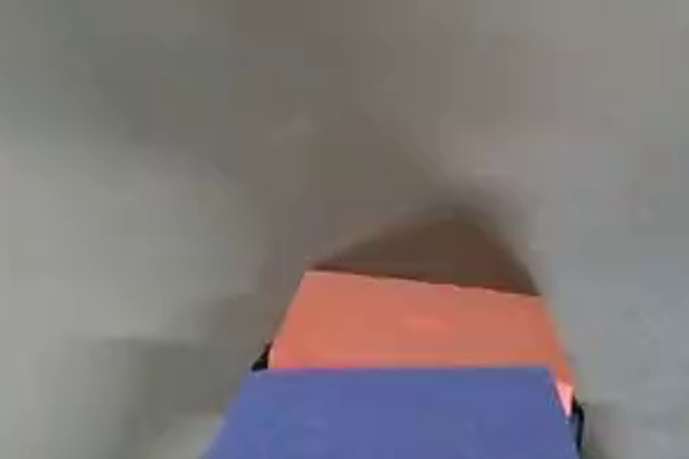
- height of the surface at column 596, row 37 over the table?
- Its height is 0.0 centimeters.
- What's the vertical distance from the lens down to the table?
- The camera is at 22.8 centimeters.
